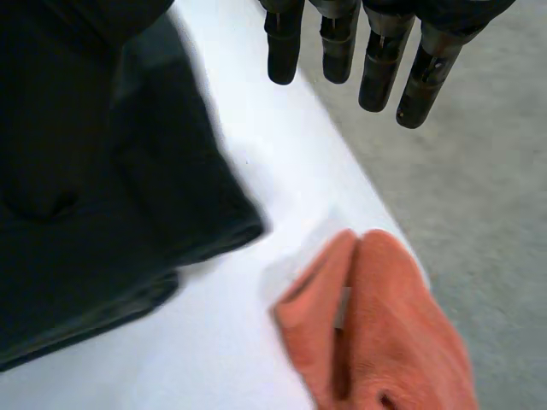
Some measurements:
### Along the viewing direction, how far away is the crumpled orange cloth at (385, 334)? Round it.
It's about 9 inches away.

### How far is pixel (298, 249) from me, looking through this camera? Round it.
12 inches.

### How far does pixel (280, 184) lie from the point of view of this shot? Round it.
Around 13 inches.

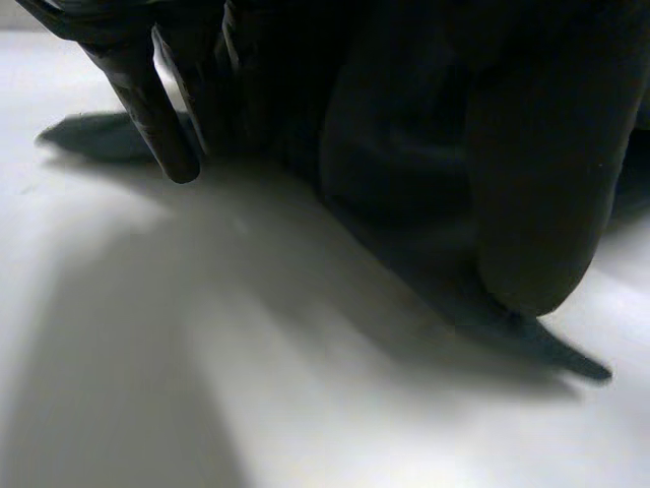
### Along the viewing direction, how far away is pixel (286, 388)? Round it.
It's about 8 inches away.

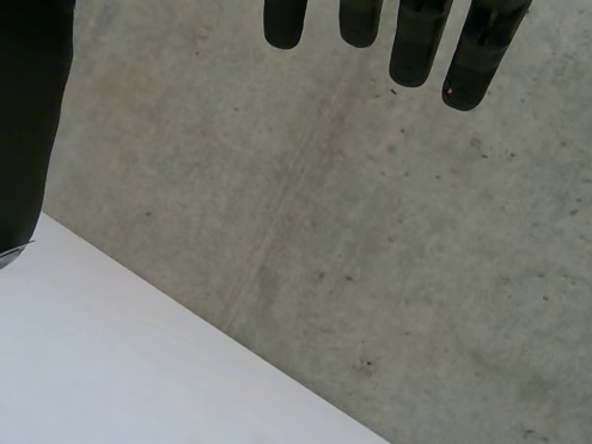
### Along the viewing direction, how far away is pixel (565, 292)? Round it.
It's about 23 inches away.

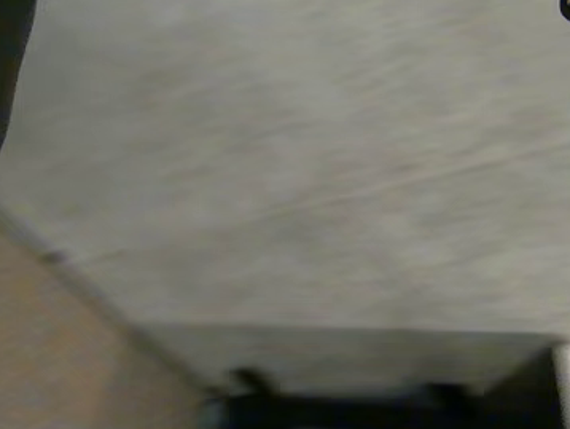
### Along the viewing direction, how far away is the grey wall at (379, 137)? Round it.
It's about 32 inches away.

